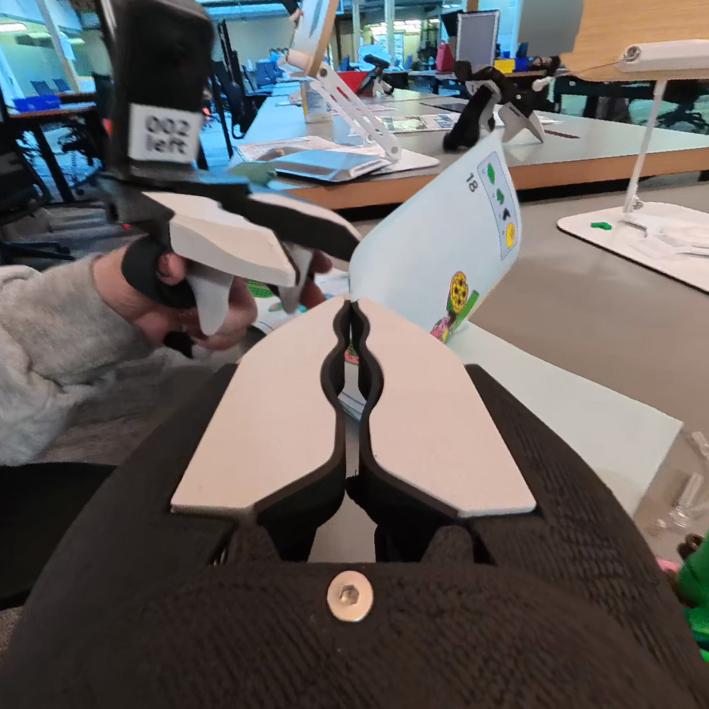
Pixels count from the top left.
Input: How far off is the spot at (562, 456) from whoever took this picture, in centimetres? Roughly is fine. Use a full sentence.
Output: The distance from the camera to the spot at (562, 456) is 7 cm.
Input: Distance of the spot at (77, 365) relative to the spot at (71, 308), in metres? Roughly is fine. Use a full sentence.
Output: The distance of the spot at (71, 308) from the spot at (77, 365) is about 0.04 m.
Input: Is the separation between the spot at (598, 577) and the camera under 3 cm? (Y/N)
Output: N
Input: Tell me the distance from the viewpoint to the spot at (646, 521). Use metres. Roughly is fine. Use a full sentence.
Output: Measured from the camera, the spot at (646, 521) is 0.18 m away.
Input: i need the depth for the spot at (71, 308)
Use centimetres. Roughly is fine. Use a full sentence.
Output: Looking through the camera, the spot at (71, 308) is about 22 cm away.
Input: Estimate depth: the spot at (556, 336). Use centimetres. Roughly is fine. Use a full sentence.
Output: The camera sees the spot at (556, 336) at a depth of 28 cm.
